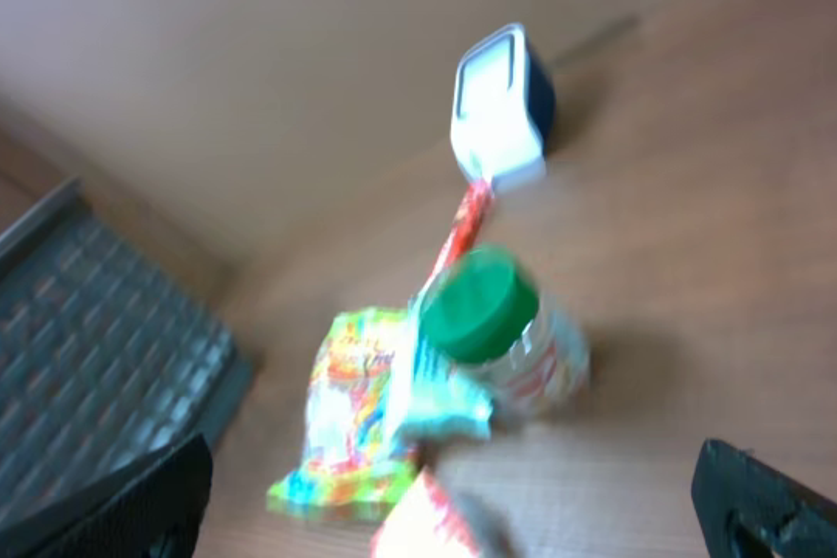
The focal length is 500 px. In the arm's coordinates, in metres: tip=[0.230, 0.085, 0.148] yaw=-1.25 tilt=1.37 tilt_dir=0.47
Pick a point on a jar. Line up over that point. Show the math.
Jar: at (496, 326)
Where the gripper would land: below the picture
Error right in the picture ≈ -0.034 m
Error up in the picture ≈ 0.120 m
Picture right, in the arm's axes = (cos(yaw), sin(yaw)) = (cos(-1.25), sin(-1.25)) = (0.315, -0.949)
Picture up, in the arm's axes = (-sin(yaw), cos(yaw)) = (0.949, 0.315)
Move = error right × picture right + error up × picture up = -0.034 × (0.315, -0.949) + 0.120 × (0.949, 0.315) = (0.103, 0.070) m
Target = tip + move = (0.230, 0.085) + (0.103, 0.070) = (0.333, 0.155) m
Length of the move = √(0.103² + 0.070²) = 0.125 m
Lined up to begin with (within 0.02 m)? 0.125 ≥ 0.02, so no
